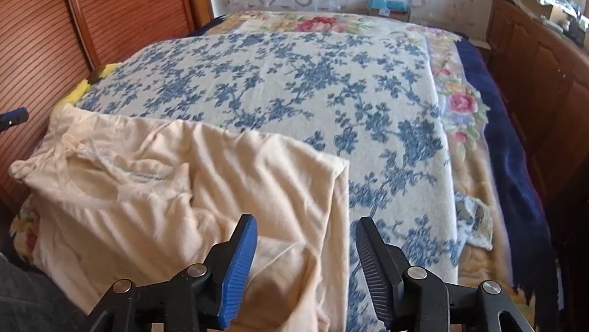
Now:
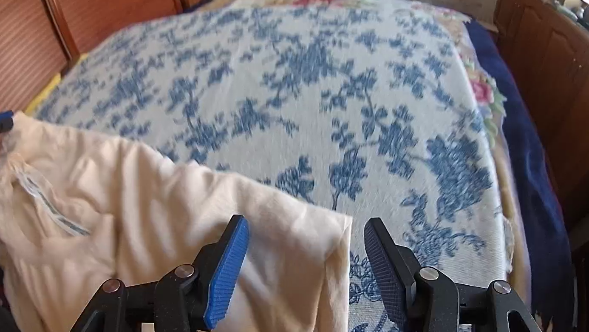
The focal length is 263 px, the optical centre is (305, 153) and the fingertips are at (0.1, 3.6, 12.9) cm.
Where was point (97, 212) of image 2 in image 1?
[170, 165]
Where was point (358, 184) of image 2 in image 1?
[352, 145]
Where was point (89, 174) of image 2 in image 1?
[159, 143]
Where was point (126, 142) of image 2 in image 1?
[189, 123]
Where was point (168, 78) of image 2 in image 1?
[211, 84]
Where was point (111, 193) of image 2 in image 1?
[181, 154]
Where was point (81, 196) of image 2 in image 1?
[153, 158]
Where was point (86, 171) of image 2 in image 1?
[157, 141]
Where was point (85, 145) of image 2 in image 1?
[148, 126]
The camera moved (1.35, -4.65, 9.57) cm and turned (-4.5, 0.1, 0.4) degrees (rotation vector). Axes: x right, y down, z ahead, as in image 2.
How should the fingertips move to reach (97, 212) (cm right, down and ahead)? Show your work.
In image 1: (170, 165)
Lens distortion: too large to triangulate
Estimated depth ≈ 14.2 cm
Right of the camera ≈ -15.0 cm
Down from the camera ≈ 4.2 cm
Offset = (right, down, depth) - fingertips = (-15.0, 4.2, 14.2) - (0.1, 3.6, 12.9) = (-15.1, 0.6, 1.3) cm
Between the fingers? no
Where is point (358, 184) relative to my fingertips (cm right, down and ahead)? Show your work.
In image 1: (352, 145)
Lens distortion: small
Without the rotation = (352, 145) rotated by (4.5, -0.1, -0.4) degrees = (352, 124)
Disparity in y = 124 - 184 = -60 px
Pixels from centre = 124 - 153 = -29 px
Depth = (focal length × move down - pixels from centre × move ahead) / disparity = (263 × (-4.65) - (-29) × 9.57) / (-60) = (-1222.95 - (-277.53)) / (-60) = -945.42 / (-60) = 15.8 cm
Right of the camera = (x - centre x) × depth / focal length = (358 - 305) × 15.8 / 263 = 3.2 cm
Down from the camera = (y - centre y) × depth / focal length = (184 - 153) × 15.8 / 263 = 1.9 cm
Offset = (right, down, depth) - fingertips = (3.2, 1.9, 15.8) - (0.1, 3.6, 12.9) = (3.1, -1.7, 2.9) cm
Between the fingers? no
